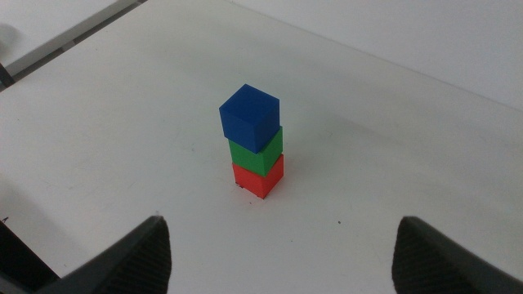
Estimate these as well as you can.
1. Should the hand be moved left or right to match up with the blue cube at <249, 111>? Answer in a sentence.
With the gripper as reference, the blue cube at <249, 111> sits to the left.
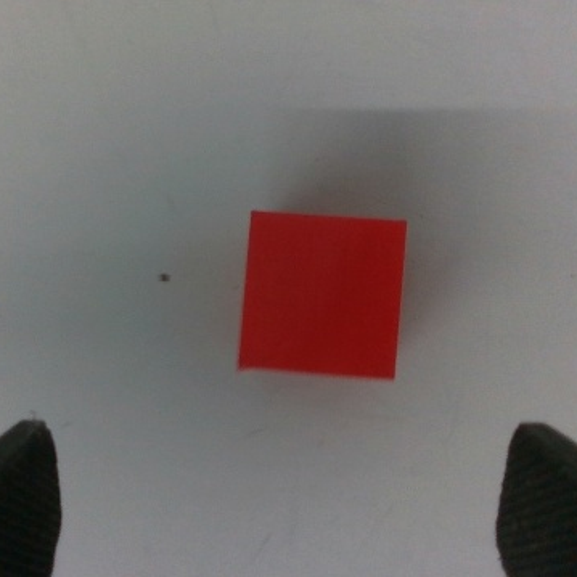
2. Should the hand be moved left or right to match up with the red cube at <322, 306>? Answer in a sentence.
With the gripper as reference, the red cube at <322, 306> sits to the right.
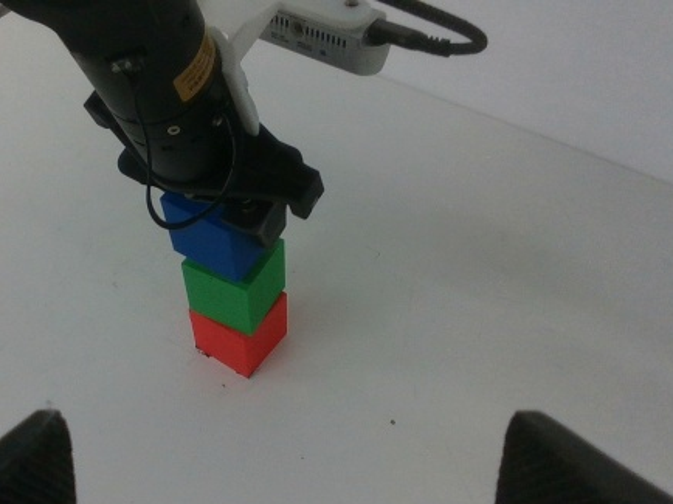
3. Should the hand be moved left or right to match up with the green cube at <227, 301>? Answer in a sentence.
With the gripper as reference, the green cube at <227, 301> sits to the left.
